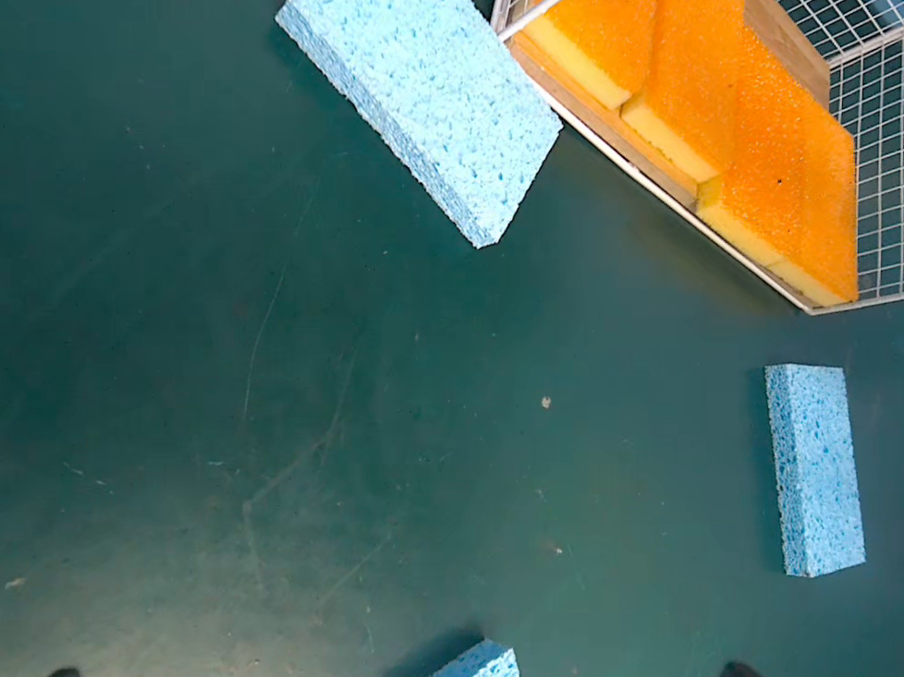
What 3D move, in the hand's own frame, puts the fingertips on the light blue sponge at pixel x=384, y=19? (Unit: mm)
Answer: 7 mm to the left; 75 mm up; 196 mm forward
